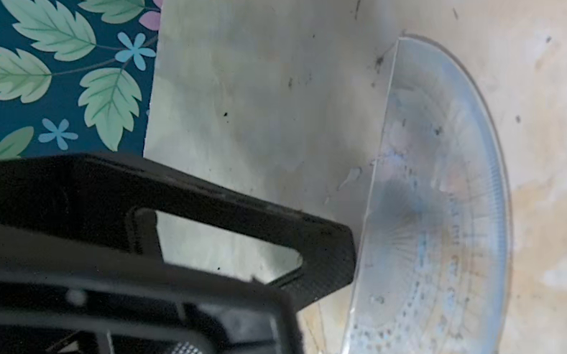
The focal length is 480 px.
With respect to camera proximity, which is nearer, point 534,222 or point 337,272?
point 534,222

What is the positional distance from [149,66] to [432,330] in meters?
0.530

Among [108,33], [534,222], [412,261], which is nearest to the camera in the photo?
[534,222]

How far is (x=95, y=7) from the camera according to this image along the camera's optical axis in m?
0.566

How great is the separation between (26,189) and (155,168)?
0.026 meters

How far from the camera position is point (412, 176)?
0.112 meters

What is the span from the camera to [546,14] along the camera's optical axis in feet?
0.255

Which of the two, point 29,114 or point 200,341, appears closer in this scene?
point 200,341

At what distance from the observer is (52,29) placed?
1.858 ft

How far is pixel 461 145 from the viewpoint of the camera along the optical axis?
96 mm

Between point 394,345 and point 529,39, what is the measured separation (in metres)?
0.072

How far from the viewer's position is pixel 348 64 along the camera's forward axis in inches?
5.67

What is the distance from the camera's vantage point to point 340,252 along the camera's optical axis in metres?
0.131

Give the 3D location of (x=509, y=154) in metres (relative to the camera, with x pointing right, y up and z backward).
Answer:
(0.042, 0.004, -0.083)

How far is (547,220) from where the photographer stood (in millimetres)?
74

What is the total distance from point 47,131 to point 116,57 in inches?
3.75

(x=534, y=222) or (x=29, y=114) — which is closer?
(x=534, y=222)

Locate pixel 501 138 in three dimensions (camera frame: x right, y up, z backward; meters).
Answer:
(0.041, 0.007, -0.085)

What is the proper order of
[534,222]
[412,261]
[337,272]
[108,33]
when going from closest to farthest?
[534,222] → [412,261] → [337,272] → [108,33]

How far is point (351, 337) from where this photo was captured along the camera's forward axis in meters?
0.132

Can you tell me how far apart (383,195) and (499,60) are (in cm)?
4.7

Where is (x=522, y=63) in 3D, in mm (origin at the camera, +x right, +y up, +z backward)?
(43, 20, -82)

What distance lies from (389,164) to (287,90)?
75 mm
